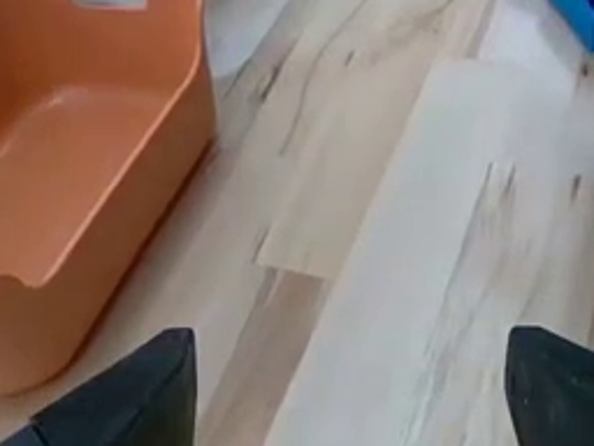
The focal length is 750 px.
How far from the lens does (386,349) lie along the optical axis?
282 mm

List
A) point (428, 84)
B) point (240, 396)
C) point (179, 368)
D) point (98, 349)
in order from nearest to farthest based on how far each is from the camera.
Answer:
point (179, 368) < point (240, 396) < point (98, 349) < point (428, 84)

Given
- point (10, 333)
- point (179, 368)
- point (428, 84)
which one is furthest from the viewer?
point (428, 84)

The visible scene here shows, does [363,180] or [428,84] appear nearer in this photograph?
[363,180]

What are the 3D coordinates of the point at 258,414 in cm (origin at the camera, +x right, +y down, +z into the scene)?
(-1.4, 7.0, 27.4)

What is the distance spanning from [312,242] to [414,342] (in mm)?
66

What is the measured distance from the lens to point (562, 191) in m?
0.316

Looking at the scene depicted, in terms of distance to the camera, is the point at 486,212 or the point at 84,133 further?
the point at 84,133

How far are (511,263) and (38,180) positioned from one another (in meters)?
0.233

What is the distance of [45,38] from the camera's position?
0.393 meters

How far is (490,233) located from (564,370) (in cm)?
22.5

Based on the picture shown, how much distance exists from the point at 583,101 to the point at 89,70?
24.9 cm

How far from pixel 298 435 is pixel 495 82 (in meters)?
0.201

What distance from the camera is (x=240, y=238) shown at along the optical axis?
33.2 cm

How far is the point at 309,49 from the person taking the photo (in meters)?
0.414

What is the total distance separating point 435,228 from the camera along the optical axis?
0.316 meters

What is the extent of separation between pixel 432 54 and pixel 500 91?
1.81 inches

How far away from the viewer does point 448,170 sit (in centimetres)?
33.6

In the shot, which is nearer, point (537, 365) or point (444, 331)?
point (537, 365)

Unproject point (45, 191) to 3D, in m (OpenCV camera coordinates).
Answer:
(-0.125, -0.015, 0.370)

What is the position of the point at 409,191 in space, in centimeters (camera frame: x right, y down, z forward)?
(4.9, -1.4, 33.2)

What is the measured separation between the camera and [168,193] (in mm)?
342

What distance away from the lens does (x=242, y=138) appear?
0.376 meters
